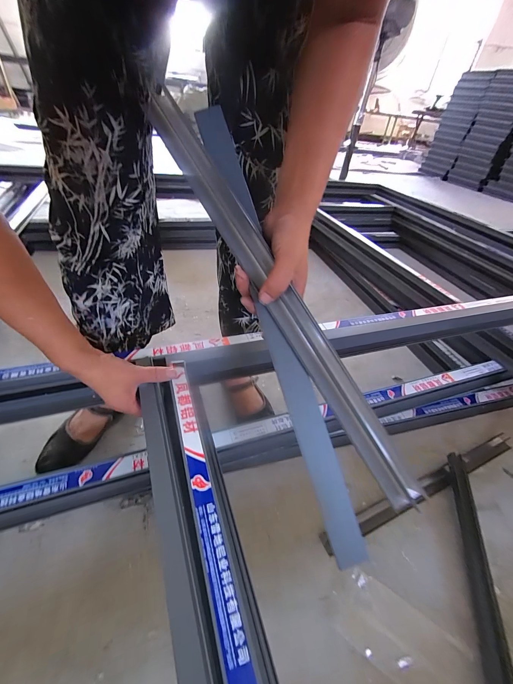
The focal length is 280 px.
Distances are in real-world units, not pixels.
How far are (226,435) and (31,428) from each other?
1.514 ft

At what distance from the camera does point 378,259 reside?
3.852ft

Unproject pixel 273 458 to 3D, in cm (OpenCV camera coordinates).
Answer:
(3.7, 24.9, 60.7)

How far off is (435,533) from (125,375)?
25.09 inches

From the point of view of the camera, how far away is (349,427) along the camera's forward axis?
0.323 meters

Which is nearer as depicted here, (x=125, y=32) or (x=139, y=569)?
(x=125, y=32)

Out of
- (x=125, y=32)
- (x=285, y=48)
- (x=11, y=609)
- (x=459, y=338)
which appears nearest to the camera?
(x=125, y=32)

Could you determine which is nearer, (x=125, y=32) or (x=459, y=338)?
(x=125, y=32)

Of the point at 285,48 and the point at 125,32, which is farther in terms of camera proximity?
the point at 285,48

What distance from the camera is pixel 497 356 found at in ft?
2.579

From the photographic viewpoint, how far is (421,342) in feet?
3.222

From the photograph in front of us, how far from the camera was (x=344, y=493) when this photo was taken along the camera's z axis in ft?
1.035

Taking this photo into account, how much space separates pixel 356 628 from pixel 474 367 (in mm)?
655

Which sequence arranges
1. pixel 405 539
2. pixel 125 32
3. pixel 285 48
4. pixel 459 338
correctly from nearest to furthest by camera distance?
pixel 125 32
pixel 285 48
pixel 405 539
pixel 459 338

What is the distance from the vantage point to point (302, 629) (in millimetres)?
441

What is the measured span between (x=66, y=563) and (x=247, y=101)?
75.8 centimetres

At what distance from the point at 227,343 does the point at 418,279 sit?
0.830 m

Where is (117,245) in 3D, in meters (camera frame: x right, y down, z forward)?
(-0.218, -0.151, 0.445)

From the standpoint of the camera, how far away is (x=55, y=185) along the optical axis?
0.373 m

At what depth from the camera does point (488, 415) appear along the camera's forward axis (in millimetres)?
799

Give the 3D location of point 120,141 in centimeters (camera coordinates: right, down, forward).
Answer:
(-17.6, -26.1, 37.0)

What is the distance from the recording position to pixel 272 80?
37.8 cm

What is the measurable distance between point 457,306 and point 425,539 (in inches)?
20.44
